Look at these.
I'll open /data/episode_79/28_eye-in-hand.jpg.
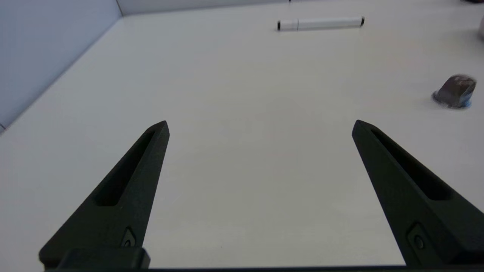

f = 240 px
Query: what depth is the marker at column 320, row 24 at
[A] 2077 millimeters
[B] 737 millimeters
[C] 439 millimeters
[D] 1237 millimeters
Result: [C]
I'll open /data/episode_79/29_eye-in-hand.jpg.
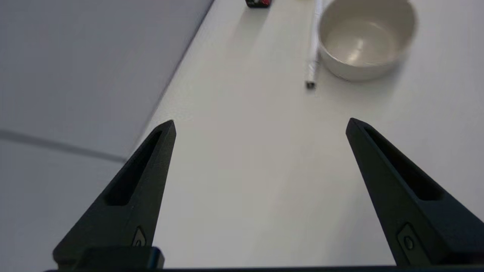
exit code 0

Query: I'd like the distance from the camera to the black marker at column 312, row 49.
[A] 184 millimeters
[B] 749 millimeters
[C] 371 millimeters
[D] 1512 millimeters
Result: [C]
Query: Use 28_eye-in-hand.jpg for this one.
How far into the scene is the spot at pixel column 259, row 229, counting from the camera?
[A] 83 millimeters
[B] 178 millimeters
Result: [B]
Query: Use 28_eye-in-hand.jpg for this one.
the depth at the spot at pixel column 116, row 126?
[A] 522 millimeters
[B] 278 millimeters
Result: [B]
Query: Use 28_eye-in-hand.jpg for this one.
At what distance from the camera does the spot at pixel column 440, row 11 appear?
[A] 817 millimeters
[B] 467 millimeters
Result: [B]
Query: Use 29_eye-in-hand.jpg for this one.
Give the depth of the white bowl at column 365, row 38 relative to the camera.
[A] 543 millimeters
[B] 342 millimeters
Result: [B]
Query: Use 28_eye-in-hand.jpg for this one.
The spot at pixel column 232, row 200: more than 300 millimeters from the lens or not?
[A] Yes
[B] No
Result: [B]
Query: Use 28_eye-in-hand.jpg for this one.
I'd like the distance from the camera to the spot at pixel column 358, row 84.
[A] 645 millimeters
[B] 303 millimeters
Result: [B]
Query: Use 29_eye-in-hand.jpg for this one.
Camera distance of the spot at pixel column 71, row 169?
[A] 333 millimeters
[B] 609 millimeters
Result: [A]
